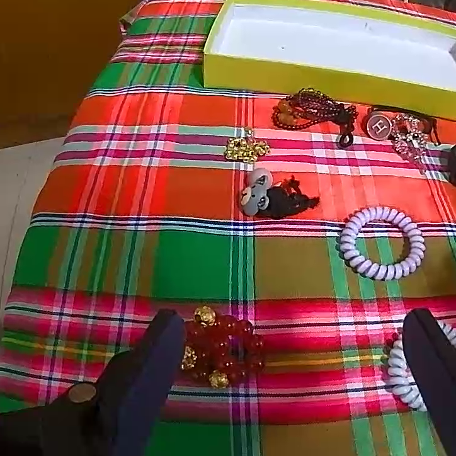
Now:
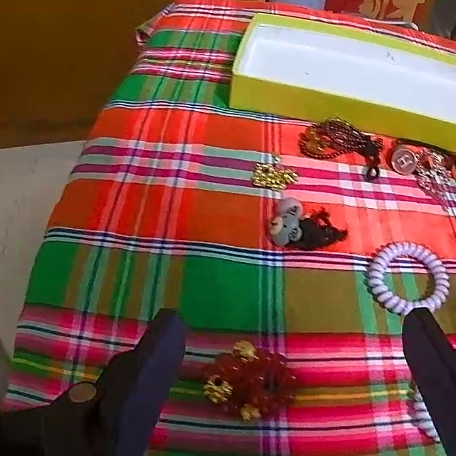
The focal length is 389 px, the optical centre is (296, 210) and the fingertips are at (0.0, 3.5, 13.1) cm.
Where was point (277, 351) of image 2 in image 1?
[246, 318]
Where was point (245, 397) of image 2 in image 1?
[213, 364]
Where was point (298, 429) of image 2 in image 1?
[269, 395]
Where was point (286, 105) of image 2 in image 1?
[260, 80]
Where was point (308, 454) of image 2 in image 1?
[279, 420]
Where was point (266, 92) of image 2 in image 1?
[239, 68]
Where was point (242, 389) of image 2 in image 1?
[209, 355]
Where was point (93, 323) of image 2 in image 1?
[73, 299]
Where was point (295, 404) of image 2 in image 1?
[266, 370]
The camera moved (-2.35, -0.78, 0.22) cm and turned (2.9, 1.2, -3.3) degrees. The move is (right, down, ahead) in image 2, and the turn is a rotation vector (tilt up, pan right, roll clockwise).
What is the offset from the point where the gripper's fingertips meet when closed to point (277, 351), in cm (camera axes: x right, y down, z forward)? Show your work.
In image 1: (246, 318)
Lens distortion: small
Corrected for the turn = (246, 318) rotated by (-2.9, -1.2, 3.3) degrees = (230, 337)
Parallax in x = 230 - 277 = -47 px
Pixels from centre = 230 - 296 = -66 px
Depth = (focal length × move right - pixels from centre × move ahead) / parallax = (389 × (-2.35) - (-66) × 0.22) / (-47) = (-914.15 - (-14.52)) / (-47) = -899.63 / (-47) = 19.1 cm
Right of the camera ≈ -1.0 cm
Down from the camera ≈ 7.3 cm
Offset = (right, down, depth) - fingertips = (-1.0, 7.3, 19.1) - (0.0, 3.5, 13.1) = (-1.0, 3.8, 6.0) cm
Would closing now pinch that exact spot? no
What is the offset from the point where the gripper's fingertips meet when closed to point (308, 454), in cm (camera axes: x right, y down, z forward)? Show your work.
In image 1: (279, 420)
Lens distortion: too large to triangulate
Depth by eye ≈ 15.7 cm
Right of the camera ≈ 0.6 cm
Down from the camera ≈ 11.5 cm
Offset = (right, down, depth) - fingertips = (0.6, 11.5, 15.7) - (0.0, 3.5, 13.1) = (0.6, 8.0, 2.6) cm
Would closing now pinch that exact spot? no
